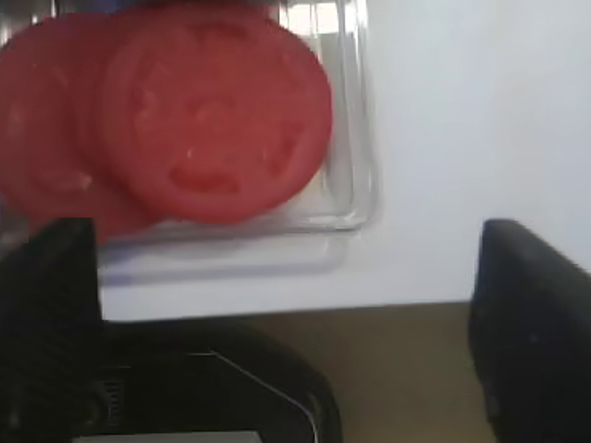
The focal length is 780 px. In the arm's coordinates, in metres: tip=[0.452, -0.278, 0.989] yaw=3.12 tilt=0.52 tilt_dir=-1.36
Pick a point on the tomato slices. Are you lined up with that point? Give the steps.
Tomato slices: pixel (158, 117)
Spot straight below the gripper: (342, 240)
Error right in the image ≈ -0.058 m
Error up in the image ≈ 0.042 m
Image right, in the arm's axes = (cos(yaw), sin(yaw)) = (cos(3.12), sin(3.12)) = (-1.000, 0.022)
Image up, in the arm's axes = (-sin(yaw), cos(yaw)) = (-0.022, -1.000)
Move = error right × image right + error up × image up = -0.058 × (-1.000, 0.022) + 0.042 × (-0.022, -1.000) = (0.057, -0.043) m
Target = tip + move = (0.452, -0.278) + (0.057, -0.043) = (0.509, -0.321) m
Length of the move = √(0.057² + (-0.043)²) = 0.071 m
Lined up (within 0.02 m)? 0.071 ≥ 0.02, so no
